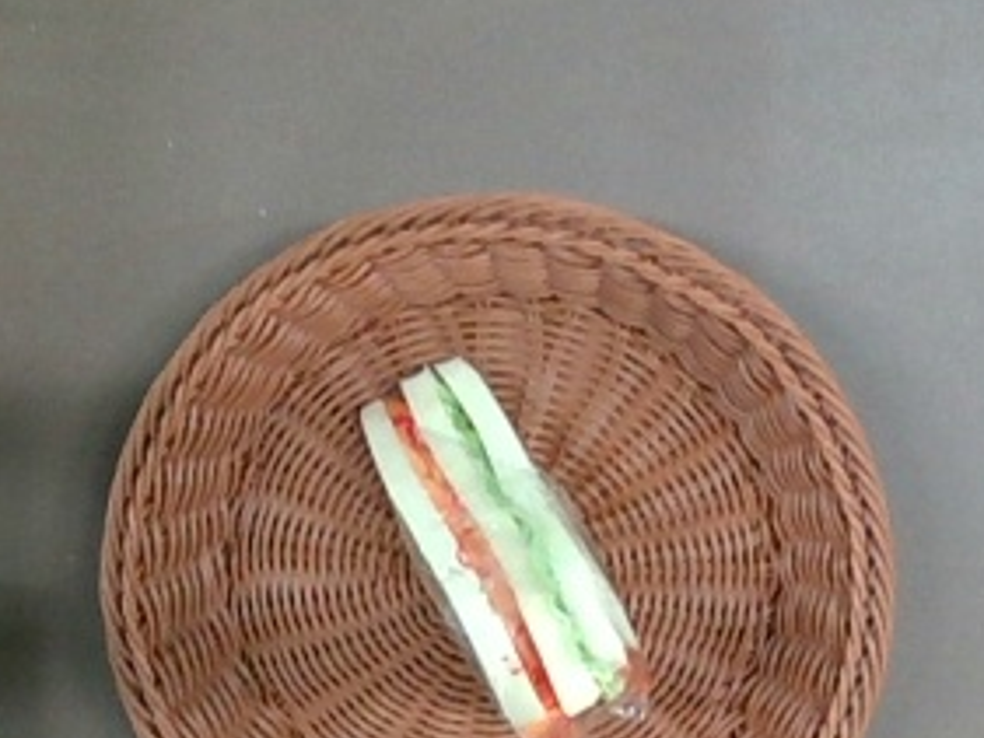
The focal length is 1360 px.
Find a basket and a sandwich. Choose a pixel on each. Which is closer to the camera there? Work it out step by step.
Basket: pixel (285, 694), depth ≈ 55.6 cm
Sandwich: pixel (502, 554), depth ≈ 46.1 cm
Compare the depths: 46.1 < 55.6
Closer: sandwich
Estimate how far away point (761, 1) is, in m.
0.513
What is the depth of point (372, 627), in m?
0.548
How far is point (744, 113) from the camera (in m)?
0.520
